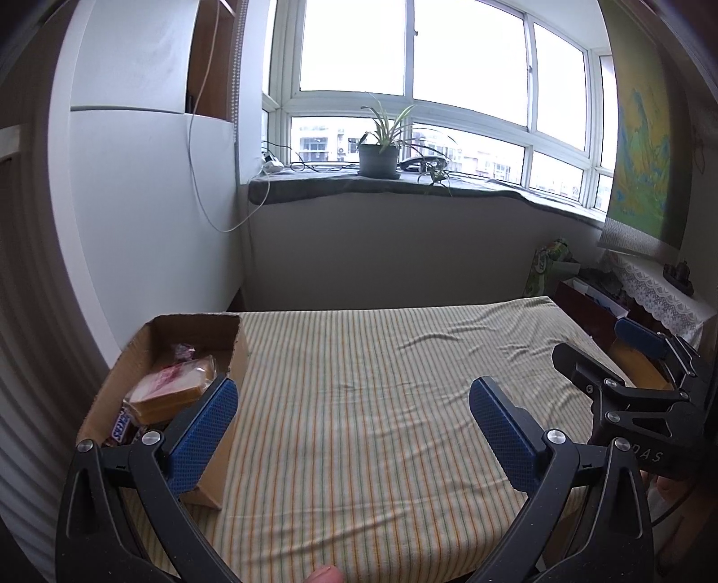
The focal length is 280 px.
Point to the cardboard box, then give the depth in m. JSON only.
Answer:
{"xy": [234, 358], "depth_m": 0.293}

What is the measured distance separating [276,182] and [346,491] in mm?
790

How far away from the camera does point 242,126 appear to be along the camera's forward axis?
27.28 inches

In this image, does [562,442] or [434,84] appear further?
[434,84]

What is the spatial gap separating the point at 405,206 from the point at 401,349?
550 millimetres

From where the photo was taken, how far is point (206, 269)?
586 millimetres

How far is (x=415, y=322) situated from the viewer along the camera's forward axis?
474mm

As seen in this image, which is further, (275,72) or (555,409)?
(275,72)

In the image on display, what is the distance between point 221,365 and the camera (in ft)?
1.167

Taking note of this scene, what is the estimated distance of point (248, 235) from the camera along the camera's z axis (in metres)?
0.827

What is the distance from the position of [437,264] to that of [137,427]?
91.9 centimetres

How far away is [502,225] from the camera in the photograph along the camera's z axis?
2.856 feet

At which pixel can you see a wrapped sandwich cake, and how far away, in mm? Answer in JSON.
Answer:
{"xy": [172, 390], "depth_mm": 230}

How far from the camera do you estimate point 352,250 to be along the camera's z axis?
0.871m

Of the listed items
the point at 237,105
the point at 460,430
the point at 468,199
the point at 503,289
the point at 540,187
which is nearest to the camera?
the point at 460,430

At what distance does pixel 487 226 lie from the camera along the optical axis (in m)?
0.868

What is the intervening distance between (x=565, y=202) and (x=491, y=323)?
174.8 centimetres

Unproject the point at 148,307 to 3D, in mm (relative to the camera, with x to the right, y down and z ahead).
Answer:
(-330, 15, 355)

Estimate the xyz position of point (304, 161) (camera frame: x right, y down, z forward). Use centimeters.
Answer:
(-27.8, -77.5, 141.5)
